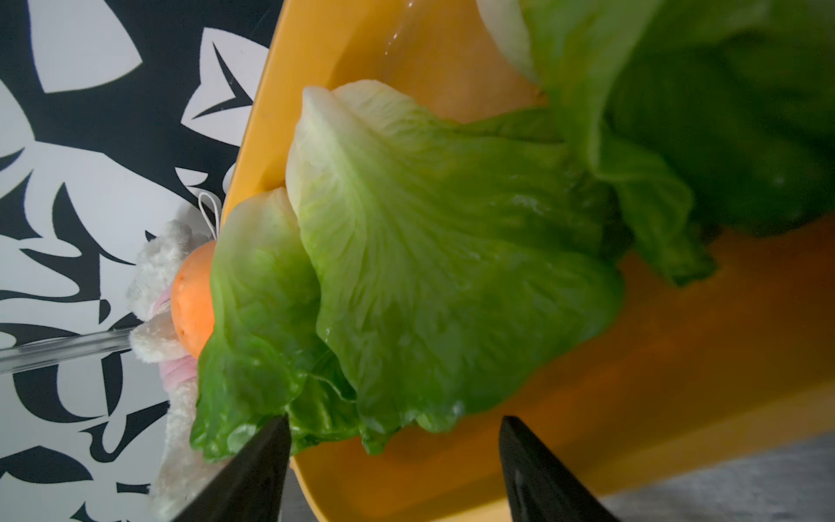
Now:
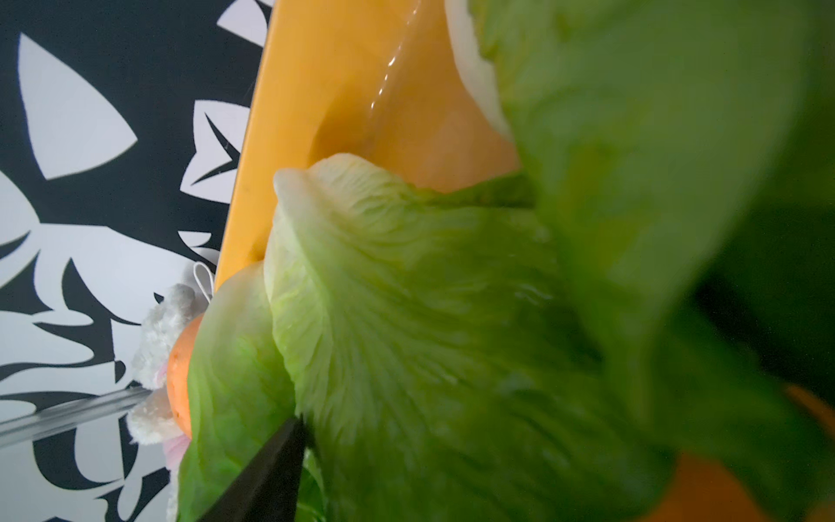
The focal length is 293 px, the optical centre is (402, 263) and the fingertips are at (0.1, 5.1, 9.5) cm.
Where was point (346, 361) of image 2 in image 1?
[380, 248]
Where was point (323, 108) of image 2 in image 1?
[343, 41]
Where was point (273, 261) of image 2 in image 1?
[298, 175]
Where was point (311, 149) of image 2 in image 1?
[328, 82]
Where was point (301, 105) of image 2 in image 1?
[324, 33]
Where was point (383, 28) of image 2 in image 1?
out of view
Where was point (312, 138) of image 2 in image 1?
[330, 70]
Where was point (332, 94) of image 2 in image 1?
[352, 27]
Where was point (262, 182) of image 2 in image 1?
[279, 110]
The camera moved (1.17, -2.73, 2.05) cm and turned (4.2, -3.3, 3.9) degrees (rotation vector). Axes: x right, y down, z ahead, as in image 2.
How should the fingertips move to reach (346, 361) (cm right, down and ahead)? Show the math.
Match in image 1: (380, 248)
Lens distortion: small, but non-square pixels can throw off triangulation
Depth by eye ≈ 8.9 cm
Right of the camera ≈ -1.7 cm
Down from the camera ≈ 2.8 cm
From the fingertips = (right, down, depth) - fingertips = (-1.7, 2.8, 8.9) - (0.1, 5.1, 9.5) = (-1.8, -2.3, -0.6) cm
Would closing now pinch that exact spot? no
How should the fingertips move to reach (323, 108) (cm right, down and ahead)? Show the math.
Match in image 1: (343, 41)
Lens distortion: small, but non-square pixels can throw off triangulation
Depth by eye ≈ 16.8 cm
Right of the camera ≈ -4.5 cm
Down from the camera ≈ -8.3 cm
From the fingertips = (right, down, depth) - fingertips = (-4.5, -8.3, 16.8) - (0.1, 5.1, 9.5) = (-4.6, -13.4, 7.3) cm
Would closing now pinch that exact spot? no
